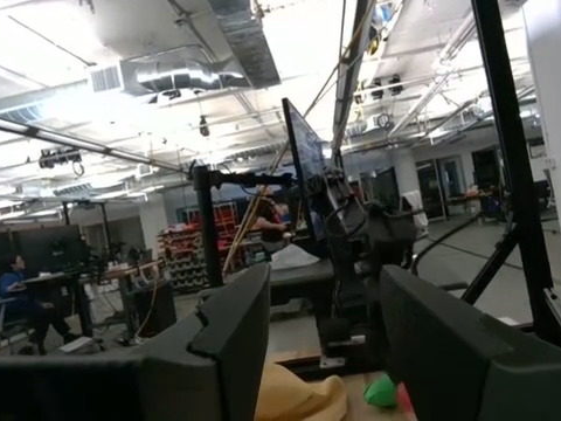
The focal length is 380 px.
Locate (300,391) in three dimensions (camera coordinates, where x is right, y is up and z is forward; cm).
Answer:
(3.8, -33.4, 69.3)

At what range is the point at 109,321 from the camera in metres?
3.972

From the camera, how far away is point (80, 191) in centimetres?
526.8

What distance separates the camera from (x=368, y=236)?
0.499 metres

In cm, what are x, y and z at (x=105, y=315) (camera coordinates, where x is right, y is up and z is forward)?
(-182.2, -109.4, 397.4)

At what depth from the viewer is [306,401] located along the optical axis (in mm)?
685

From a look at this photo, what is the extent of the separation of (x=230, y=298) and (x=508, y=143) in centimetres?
79.2

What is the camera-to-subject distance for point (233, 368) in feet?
0.213

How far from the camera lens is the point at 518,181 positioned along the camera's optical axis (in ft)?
2.369

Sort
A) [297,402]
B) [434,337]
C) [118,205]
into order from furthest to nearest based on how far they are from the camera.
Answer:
[118,205] > [297,402] > [434,337]

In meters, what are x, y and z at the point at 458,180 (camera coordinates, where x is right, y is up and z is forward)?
(2.584, 0.430, 5.390)

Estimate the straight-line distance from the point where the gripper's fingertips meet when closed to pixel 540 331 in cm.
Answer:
85.7

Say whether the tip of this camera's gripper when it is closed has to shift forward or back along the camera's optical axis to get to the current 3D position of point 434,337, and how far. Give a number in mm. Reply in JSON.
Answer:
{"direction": "back", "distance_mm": 37}

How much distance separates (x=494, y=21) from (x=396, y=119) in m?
5.002

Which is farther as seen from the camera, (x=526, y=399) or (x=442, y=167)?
(x=442, y=167)

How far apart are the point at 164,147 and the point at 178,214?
963 mm

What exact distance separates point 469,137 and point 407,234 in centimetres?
564.2

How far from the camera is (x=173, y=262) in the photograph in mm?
4490

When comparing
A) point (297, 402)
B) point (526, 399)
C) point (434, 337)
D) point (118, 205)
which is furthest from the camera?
point (118, 205)

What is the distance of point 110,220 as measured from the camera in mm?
5295

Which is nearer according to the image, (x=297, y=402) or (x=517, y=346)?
(x=517, y=346)

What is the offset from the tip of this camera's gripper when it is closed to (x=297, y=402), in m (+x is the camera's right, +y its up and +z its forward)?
(0.017, -0.328, 0.568)

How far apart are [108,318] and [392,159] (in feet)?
13.742

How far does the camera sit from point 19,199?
506.8 cm

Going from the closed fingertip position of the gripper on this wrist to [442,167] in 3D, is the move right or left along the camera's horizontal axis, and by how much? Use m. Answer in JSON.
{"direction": "right", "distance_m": 2.339}

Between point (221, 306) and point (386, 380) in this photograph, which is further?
point (386, 380)

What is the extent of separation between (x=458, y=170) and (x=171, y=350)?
5.969m
